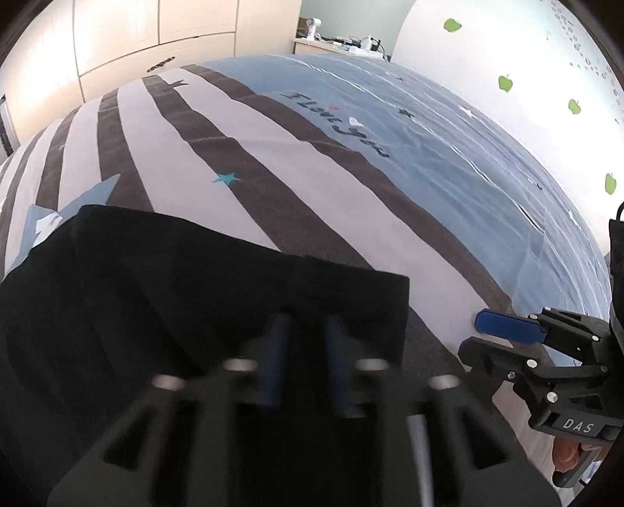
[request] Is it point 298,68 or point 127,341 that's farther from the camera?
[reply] point 298,68
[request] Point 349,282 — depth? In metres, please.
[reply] about 0.142 m
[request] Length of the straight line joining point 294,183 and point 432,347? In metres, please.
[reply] about 0.155 m
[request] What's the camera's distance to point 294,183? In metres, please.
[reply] about 0.185 m
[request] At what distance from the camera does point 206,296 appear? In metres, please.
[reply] about 0.121 m
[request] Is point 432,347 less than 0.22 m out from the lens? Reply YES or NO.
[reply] YES
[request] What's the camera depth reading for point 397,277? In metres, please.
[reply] about 0.147 m
